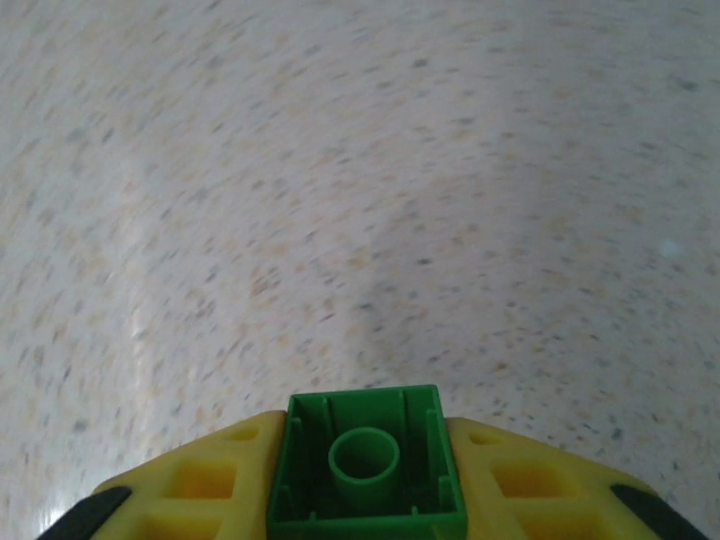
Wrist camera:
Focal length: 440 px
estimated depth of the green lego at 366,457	87 mm.
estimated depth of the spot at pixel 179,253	155 mm.
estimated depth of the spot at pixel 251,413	154 mm.
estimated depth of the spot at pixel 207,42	158 mm.
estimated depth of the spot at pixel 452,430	81 mm.
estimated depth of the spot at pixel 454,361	160 mm.
